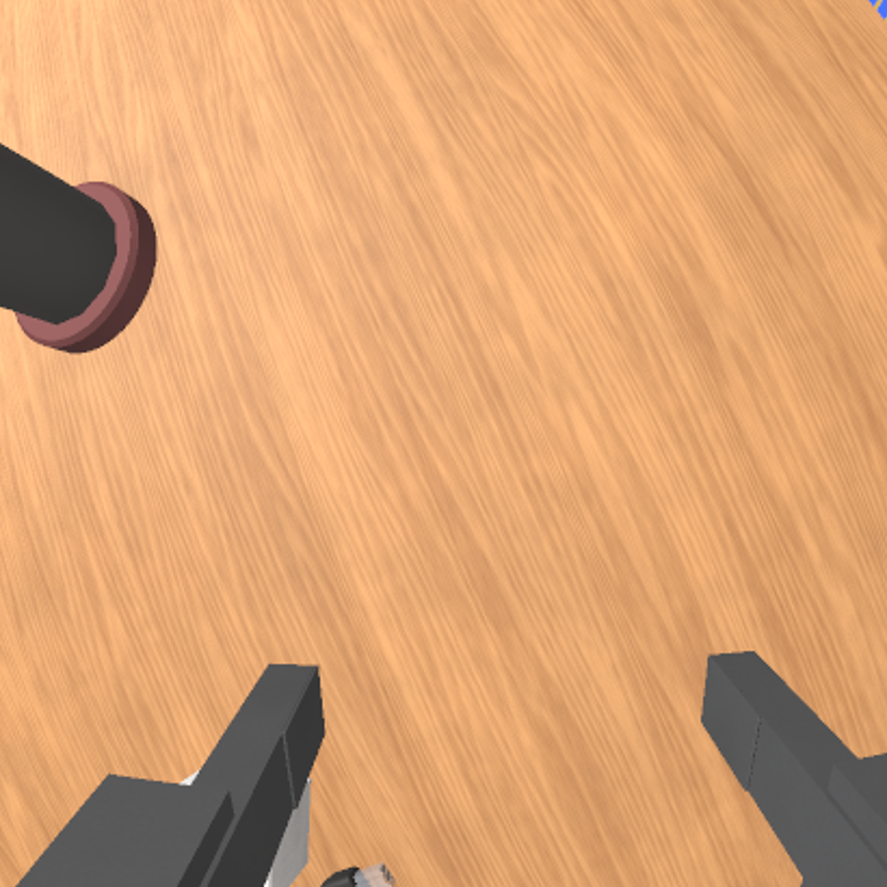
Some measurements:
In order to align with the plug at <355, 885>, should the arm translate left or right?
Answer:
left
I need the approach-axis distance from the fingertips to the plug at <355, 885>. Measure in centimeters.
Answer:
9.6 cm
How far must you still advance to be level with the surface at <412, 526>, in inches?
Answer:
5.3 in
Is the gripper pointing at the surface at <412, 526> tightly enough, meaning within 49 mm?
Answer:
yes
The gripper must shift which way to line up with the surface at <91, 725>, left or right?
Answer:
left
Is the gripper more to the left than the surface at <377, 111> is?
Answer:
no
